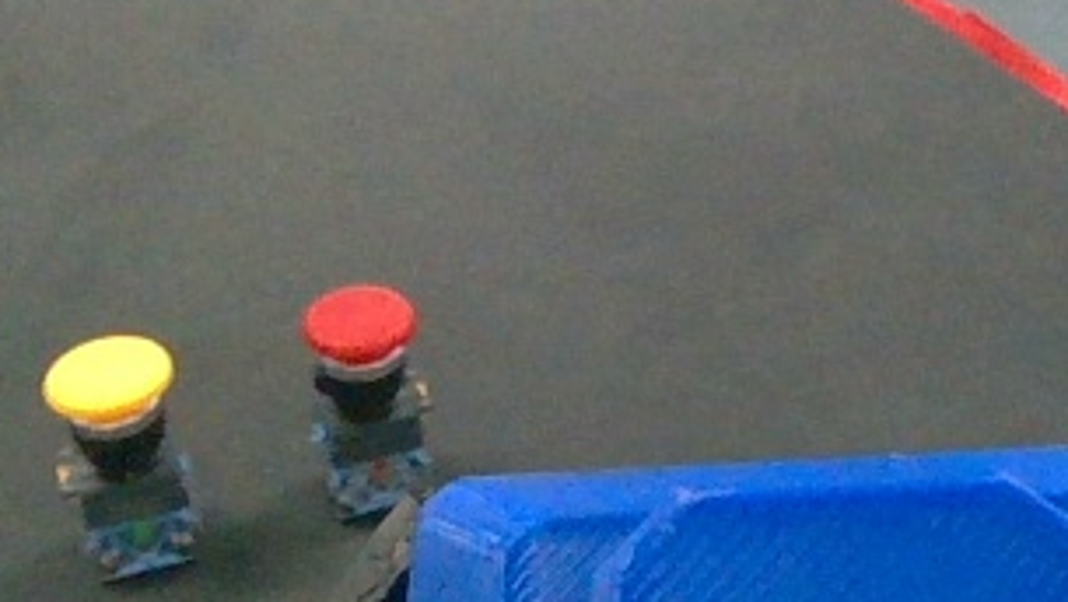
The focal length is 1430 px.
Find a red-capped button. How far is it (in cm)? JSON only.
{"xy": [358, 323], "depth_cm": 47.3}
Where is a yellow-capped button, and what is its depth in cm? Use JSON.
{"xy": [110, 383], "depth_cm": 44.5}
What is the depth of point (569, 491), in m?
0.08
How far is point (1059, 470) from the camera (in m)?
0.08
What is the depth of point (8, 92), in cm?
81.9
